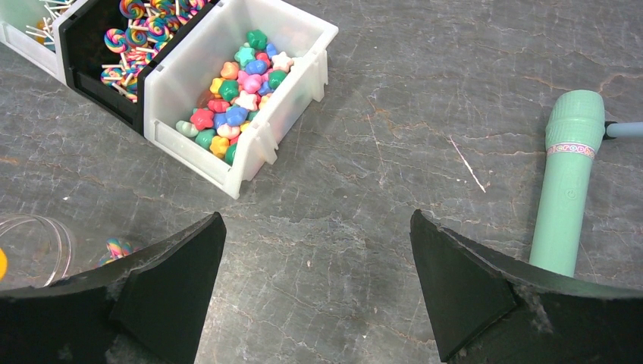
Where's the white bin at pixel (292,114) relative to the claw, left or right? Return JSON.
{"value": "left"}
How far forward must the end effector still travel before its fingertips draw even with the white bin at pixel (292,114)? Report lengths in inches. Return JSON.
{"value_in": 7.4}
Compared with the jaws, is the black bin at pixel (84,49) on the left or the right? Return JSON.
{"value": "left"}
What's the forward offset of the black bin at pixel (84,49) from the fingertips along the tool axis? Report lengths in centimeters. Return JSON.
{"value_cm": 24.5}
